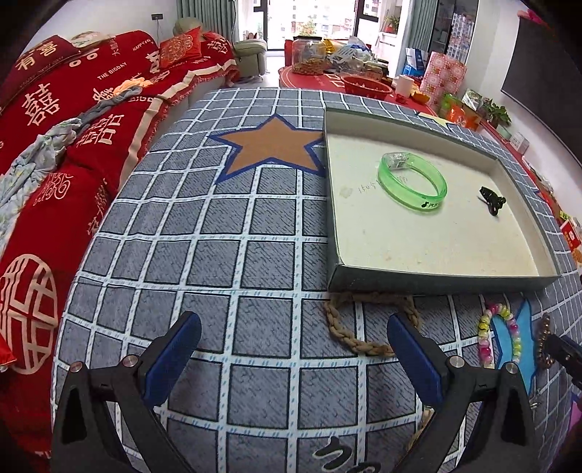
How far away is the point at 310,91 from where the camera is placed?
37.8 cm

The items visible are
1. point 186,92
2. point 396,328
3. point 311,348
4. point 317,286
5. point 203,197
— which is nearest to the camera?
point 396,328

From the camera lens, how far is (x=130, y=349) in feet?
0.40

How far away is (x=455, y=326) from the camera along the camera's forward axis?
13.8 cm

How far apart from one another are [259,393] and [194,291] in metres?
0.08

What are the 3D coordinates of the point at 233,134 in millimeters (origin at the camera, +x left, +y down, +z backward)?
(80, -153, -265)

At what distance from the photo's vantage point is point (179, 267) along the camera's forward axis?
0.16m

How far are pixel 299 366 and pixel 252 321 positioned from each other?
0.04 meters

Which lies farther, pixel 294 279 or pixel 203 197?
pixel 203 197

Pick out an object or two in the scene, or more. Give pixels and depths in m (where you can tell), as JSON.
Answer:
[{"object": "braided bracelet", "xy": [367, 327]}, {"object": "table", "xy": [226, 254], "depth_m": 0.167}, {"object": "shallow tray", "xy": [436, 282], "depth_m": 0.130}, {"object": "black clip", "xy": [491, 200]}, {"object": "green bangle", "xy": [413, 179]}]

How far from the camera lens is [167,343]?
0.251 ft

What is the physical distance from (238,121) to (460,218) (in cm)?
32.0

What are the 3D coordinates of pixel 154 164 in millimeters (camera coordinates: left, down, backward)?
(177, -107, -231)

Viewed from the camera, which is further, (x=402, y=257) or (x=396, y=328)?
(x=402, y=257)

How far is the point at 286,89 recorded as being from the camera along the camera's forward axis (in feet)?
1.24

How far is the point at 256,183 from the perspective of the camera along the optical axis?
0.21 metres

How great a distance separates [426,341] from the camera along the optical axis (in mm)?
78

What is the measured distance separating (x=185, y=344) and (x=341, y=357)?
0.306 feet
